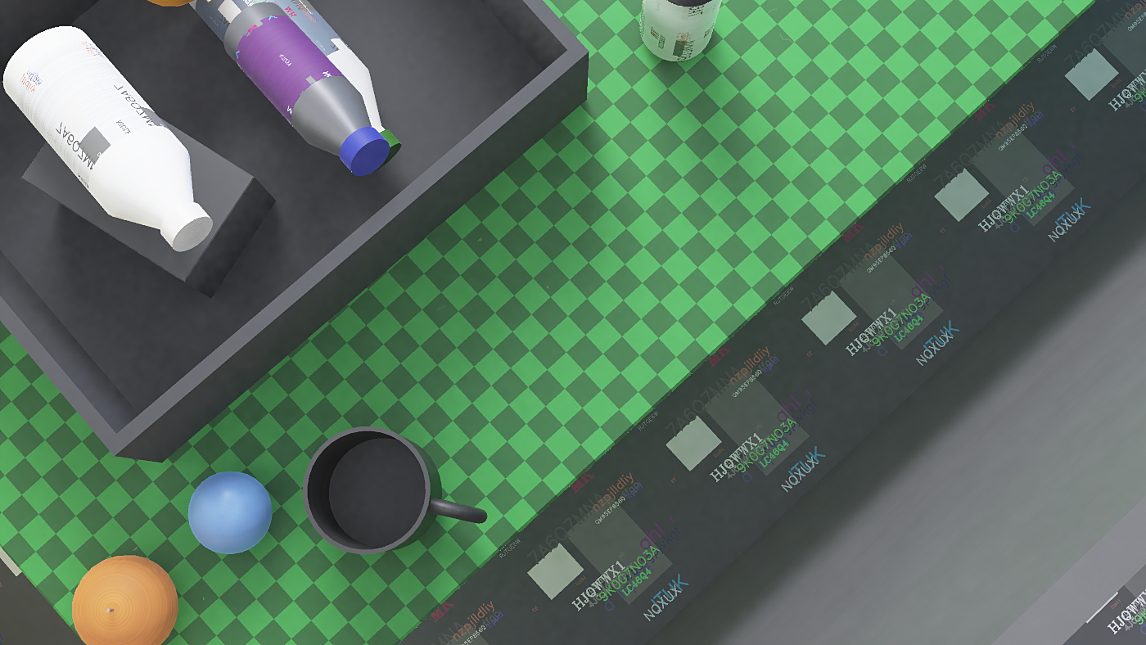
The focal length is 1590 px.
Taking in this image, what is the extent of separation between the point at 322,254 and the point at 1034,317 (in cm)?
69.7

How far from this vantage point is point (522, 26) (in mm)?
1105

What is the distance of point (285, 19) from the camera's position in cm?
105.3

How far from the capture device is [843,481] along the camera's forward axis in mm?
1560

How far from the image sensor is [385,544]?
3.654 ft

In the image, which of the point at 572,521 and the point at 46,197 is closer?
the point at 46,197

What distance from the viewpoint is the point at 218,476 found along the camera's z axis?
1081mm

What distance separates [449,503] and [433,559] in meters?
0.094

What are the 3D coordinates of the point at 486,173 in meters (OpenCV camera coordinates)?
(-0.061, -0.105, 1.118)

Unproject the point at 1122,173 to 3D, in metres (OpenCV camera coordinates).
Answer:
(0.620, -0.168, 1.793)

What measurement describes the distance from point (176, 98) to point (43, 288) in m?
0.166

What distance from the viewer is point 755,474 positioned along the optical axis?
1.750 meters

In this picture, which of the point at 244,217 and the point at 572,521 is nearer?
the point at 244,217

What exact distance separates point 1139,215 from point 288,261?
830mm

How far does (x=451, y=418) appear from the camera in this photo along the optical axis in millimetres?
1129

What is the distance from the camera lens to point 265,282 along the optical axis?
1.137 meters

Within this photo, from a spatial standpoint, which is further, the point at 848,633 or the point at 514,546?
the point at 514,546
